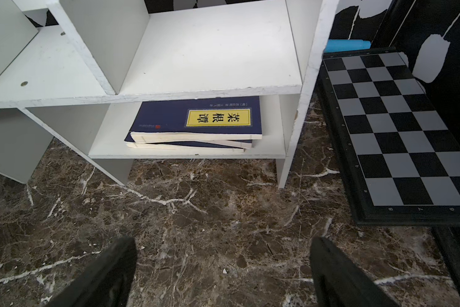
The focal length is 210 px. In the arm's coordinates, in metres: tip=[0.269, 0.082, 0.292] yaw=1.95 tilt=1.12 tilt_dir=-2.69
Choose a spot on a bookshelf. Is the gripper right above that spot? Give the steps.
Bookshelf: at (118, 56)
Spot straight below the gripper: (250, 280)
Error right in the picture ≈ -0.109 m
Error up in the picture ≈ 0.168 m
Picture right, in the arm's axes = (cos(yaw), sin(yaw)) = (cos(1.95), sin(1.95)) = (-0.370, 0.929)
Picture up, in the arm's axes = (-sin(yaw), cos(yaw)) = (-0.929, -0.370)
Move = error right · picture right + error up · picture up = -0.109 · (-0.370, 0.929) + 0.168 · (-0.929, -0.370) = (-0.116, -0.163) m
Target = tip + move = (0.269, 0.082) + (-0.116, -0.163) = (0.153, -0.081) m
Distance to move = √((-0.116)² + (-0.163)²) = 0.200 m
Lined up (within 0.02 m)? 0.200 ≥ 0.02, so no
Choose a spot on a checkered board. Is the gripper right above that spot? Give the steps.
Checkered board: at (412, 179)
Spot straight below the gripper: (250, 280)
Error right in the picture ≈ 0.263 m
Error up in the picture ≈ 0.119 m
Picture right, in the arm's axes = (cos(yaw), sin(yaw)) = (cos(1.95), sin(1.95)) = (-0.370, 0.929)
Picture up, in the arm's axes = (-sin(yaw), cos(yaw)) = (-0.929, -0.370)
Move = error right · picture right + error up · picture up = 0.263 · (-0.370, 0.929) + 0.119 · (-0.929, -0.370) = (-0.208, 0.200) m
Target = tip + move = (0.269, 0.082) + (-0.208, 0.200) = (0.061, 0.282) m
Distance to move = √((-0.208)² + 0.200²) = 0.289 m
Lined up (within 0.02 m)? 0.289 ≥ 0.02, so no
